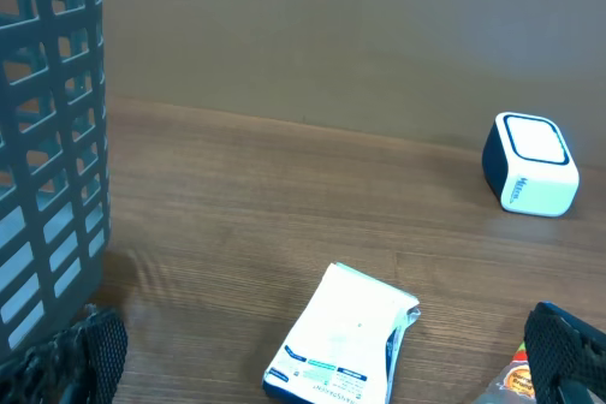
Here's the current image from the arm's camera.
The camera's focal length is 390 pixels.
Teleop question: on the wrist feed, do I drive up or down to aim at the white packet at 331,368?
[A] down
[B] up
[A]

By how much, and which way, is the grey basket at 27,197 off to the side of the gripper?
[A] right by 15 cm
[B] left by 15 cm
[B]

What's the camera depth reading for the white packet at 331,368?
[A] 44 cm
[B] 25 cm
[B]

